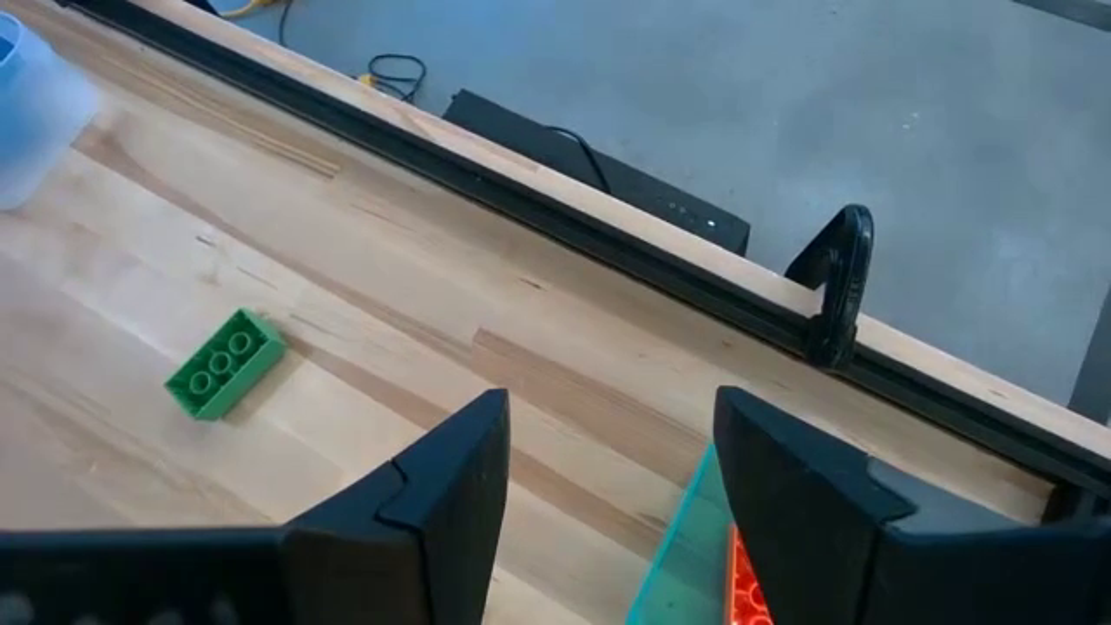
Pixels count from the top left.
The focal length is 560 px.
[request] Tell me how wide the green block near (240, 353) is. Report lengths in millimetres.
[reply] About 38 millimetres
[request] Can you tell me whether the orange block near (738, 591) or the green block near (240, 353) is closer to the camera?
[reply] The orange block
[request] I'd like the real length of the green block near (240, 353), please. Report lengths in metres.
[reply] About 0.071 metres
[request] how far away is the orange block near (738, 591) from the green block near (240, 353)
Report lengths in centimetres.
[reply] About 31.8 centimetres
